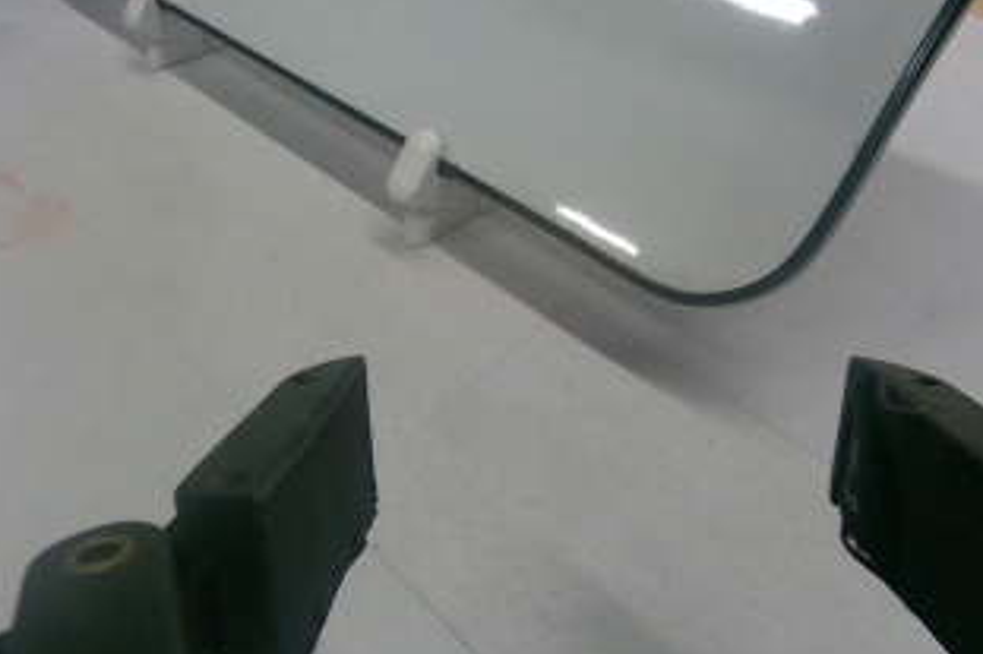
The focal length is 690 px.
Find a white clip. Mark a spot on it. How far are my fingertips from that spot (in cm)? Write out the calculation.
Where the fingertips would meet: at (596, 402), depth ≈ 11.2 cm
White clip: at (444, 203), depth ≈ 21.6 cm
Forward = object depth - fingertip depth = 21.6 - 11.2 = 10.4 cm
Right of the fingertips ≈ -4.0 cm
Down from the fingertips ≈ -5.7 cm
Total distance = √(forward² + right² + down²) = √(10.4² + (-4.0)² + (-5.7)²) = 12.5 cm
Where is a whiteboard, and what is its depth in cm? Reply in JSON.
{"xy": [671, 115], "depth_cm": 17.1}
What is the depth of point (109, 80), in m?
0.29
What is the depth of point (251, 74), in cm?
29.1
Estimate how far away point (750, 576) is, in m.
0.16
